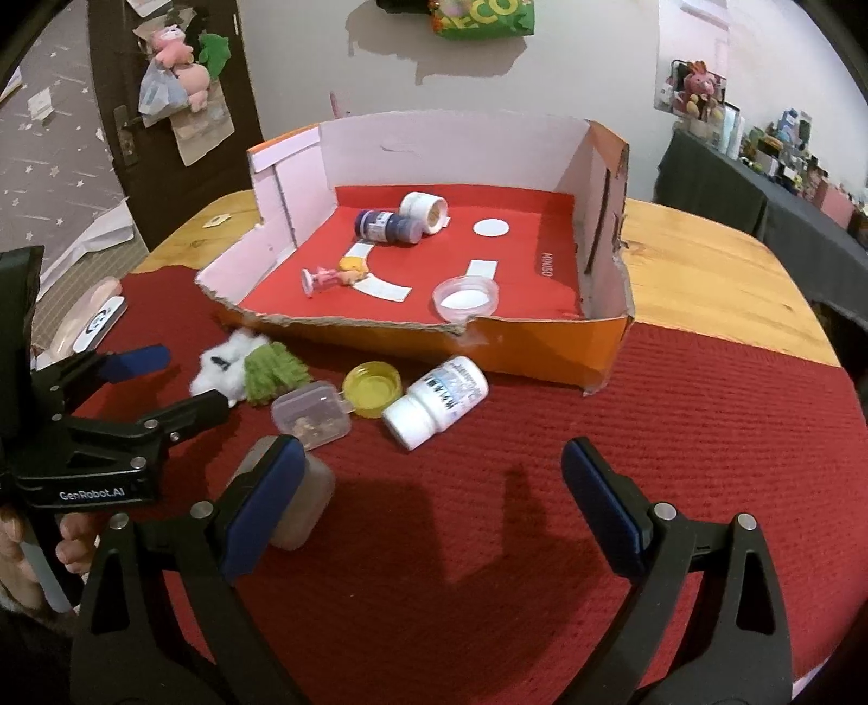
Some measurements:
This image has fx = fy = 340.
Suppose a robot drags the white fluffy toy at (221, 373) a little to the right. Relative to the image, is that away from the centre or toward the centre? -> toward the centre
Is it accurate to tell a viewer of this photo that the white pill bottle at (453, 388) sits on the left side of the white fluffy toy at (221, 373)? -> no
